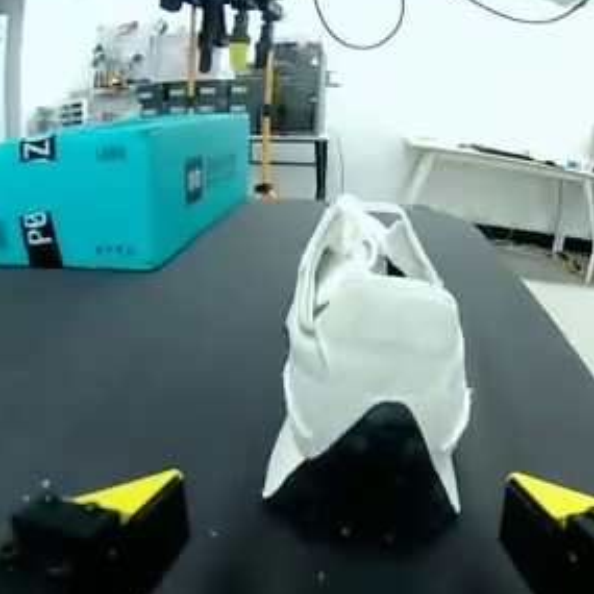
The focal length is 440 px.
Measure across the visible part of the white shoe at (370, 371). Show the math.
Real span ≈ 6.8 cm
Endpoints: (286, 360), (468, 385)
Span in pixels = sqrt((468 - 286)^2 + (385 - 360)^2) = 184 px
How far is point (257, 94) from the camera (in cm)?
249.2
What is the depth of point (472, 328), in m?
0.36
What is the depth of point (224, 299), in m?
0.39
